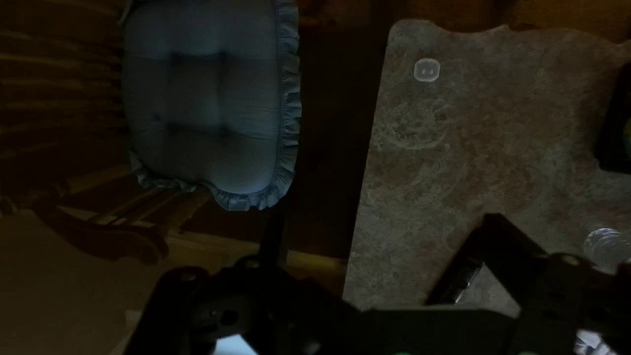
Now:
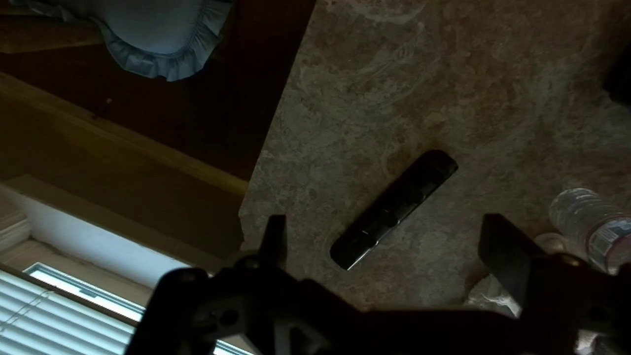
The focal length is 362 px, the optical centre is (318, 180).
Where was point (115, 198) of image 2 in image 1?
hidden
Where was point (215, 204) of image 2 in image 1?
hidden
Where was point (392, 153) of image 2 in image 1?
[450, 234]
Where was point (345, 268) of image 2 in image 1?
hidden
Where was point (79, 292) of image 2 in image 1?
out of view
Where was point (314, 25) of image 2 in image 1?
[370, 161]
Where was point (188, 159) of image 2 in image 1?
hidden
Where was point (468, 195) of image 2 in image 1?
hidden
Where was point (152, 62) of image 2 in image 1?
[246, 199]
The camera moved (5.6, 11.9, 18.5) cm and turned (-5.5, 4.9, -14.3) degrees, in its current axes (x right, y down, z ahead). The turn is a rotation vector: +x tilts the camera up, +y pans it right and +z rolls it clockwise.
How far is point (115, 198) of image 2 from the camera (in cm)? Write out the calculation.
In image 1: hidden, so can't triangulate
Depth ≈ 78.4 cm
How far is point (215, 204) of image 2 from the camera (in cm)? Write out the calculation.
In image 1: hidden, so can't triangulate
Depth ≈ 93.2 cm
